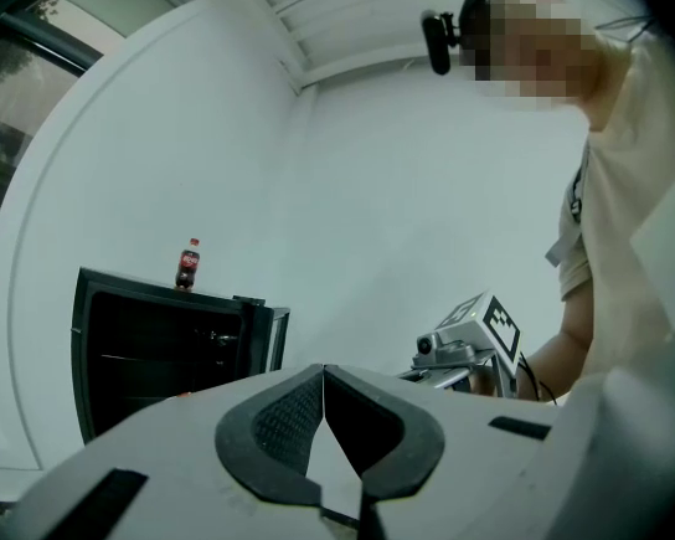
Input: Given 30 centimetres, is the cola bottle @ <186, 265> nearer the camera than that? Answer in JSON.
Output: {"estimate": false}
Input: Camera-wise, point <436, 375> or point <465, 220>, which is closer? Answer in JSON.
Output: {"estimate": "point <436, 375>"}
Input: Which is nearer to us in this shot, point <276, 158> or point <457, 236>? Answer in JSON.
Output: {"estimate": "point <457, 236>"}
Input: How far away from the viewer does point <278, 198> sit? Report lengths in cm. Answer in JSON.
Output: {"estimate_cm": 96.5}
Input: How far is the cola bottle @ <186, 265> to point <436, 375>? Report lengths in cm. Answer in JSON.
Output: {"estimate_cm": 64.6}
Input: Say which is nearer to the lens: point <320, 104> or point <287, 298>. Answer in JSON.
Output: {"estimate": "point <287, 298>"}
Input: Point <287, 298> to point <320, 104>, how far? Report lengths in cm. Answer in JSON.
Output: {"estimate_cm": 136.1}
